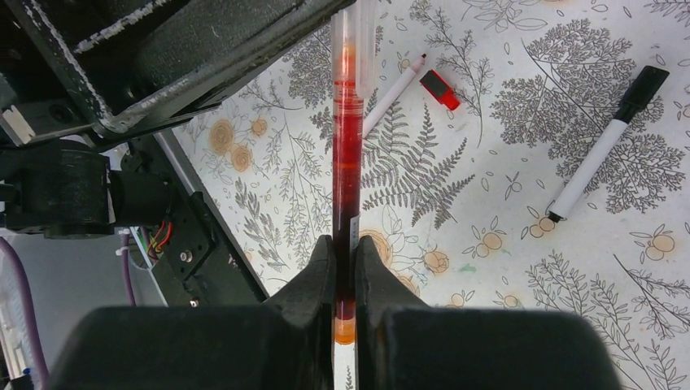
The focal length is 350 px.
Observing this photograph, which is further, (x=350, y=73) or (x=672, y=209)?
(x=672, y=209)

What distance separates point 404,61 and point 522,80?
0.092 metres

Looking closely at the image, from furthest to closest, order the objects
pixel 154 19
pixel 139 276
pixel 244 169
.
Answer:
pixel 139 276 → pixel 244 169 → pixel 154 19

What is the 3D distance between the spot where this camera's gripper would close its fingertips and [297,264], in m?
0.194

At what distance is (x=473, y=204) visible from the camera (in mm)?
257

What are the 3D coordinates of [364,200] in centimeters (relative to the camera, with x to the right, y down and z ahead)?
(1.3, 0.1, 30.1)

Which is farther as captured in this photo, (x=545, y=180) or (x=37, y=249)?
(x=37, y=249)

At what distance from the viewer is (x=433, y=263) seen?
270mm

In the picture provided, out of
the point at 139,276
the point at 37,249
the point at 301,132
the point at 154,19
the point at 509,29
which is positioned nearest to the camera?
the point at 154,19

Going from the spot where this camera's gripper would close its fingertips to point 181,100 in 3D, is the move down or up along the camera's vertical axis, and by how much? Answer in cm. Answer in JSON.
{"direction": "up", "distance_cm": 4.9}

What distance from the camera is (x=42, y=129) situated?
0.096 meters

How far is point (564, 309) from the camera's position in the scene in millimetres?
228

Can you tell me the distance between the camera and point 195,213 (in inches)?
15.57

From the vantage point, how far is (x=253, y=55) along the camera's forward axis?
0.340 feet

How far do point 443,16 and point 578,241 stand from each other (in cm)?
19.2

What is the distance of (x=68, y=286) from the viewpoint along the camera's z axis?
541 mm

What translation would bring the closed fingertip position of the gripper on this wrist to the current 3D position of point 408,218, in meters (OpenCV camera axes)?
(0.049, -0.003, 0.131)

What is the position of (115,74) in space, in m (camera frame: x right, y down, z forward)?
(-0.070, -0.038, 0.105)

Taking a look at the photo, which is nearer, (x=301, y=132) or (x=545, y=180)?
(x=545, y=180)

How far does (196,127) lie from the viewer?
1.340ft

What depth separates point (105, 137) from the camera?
10.9 cm

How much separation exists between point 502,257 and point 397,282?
183mm

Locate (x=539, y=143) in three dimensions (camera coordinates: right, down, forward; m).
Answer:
(0.130, -0.038, 0.238)

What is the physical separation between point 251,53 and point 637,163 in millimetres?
233

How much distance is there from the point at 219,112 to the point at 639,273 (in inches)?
15.50

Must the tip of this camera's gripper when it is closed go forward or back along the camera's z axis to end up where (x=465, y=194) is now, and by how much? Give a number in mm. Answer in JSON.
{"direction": "forward", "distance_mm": 111}

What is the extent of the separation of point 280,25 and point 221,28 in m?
0.017
